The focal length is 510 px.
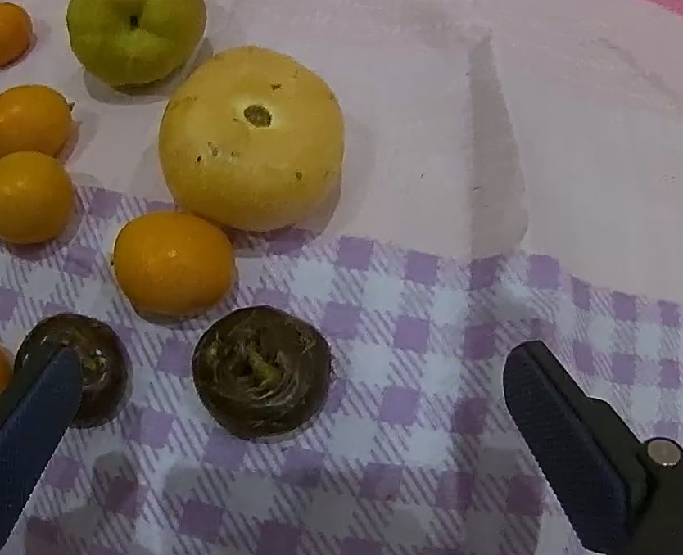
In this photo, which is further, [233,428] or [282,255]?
[282,255]

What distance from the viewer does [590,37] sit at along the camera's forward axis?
25.1cm

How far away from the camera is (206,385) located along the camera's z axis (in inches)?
5.71

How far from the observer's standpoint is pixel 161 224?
0.15m

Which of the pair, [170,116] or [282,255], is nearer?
[170,116]

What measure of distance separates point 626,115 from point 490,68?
0.08 m

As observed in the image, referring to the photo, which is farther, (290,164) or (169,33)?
(169,33)

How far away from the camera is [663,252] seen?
198 mm

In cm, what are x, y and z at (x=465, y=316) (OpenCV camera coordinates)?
(4.5, 1.5, 18.2)

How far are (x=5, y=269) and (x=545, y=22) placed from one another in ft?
1.01

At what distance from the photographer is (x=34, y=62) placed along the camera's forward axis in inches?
8.51

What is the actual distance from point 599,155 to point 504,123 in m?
0.06

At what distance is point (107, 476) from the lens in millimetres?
149

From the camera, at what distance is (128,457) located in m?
0.15

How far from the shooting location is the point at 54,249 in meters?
0.18

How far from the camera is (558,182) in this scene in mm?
207

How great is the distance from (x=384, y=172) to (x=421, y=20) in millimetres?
103

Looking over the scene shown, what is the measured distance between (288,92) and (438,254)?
0.269 feet

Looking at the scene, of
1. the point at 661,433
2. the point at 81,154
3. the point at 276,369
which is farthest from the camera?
the point at 81,154

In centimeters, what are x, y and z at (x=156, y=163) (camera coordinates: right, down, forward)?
(-7.7, -4.7, 19.7)

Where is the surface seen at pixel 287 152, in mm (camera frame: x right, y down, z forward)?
(-17, -39, 155)

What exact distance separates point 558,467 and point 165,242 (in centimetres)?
12.7

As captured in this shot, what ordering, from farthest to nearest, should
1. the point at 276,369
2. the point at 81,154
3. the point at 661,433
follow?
the point at 81,154 > the point at 661,433 > the point at 276,369
